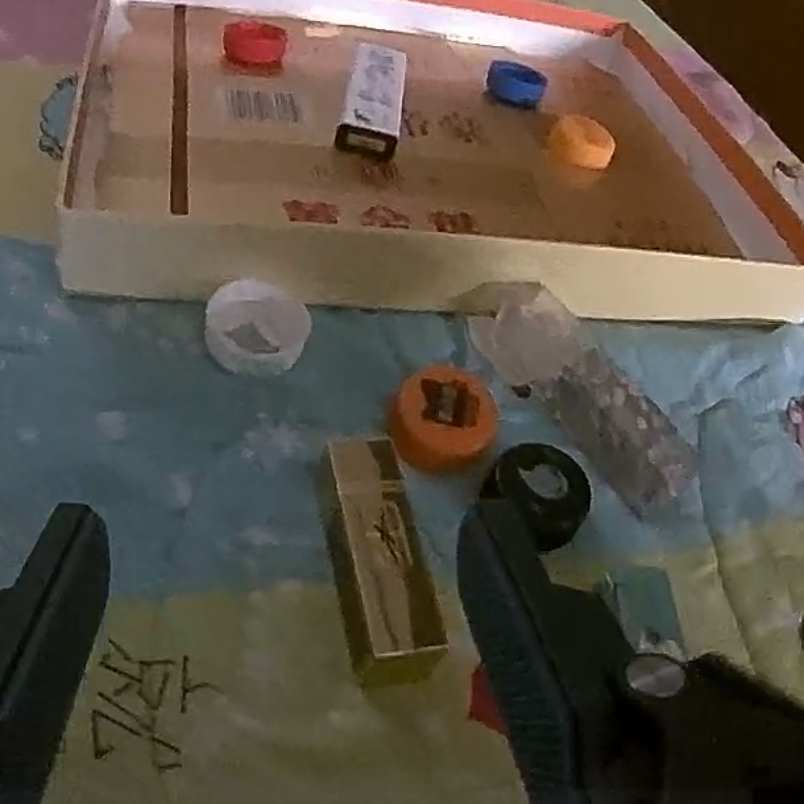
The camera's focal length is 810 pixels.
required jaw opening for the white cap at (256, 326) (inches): 1.2
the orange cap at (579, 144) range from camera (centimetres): 34.0
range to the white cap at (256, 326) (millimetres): 237
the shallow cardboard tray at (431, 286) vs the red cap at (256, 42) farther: red cap
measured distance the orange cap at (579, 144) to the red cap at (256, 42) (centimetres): 15.3
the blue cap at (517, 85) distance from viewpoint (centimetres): 36.7
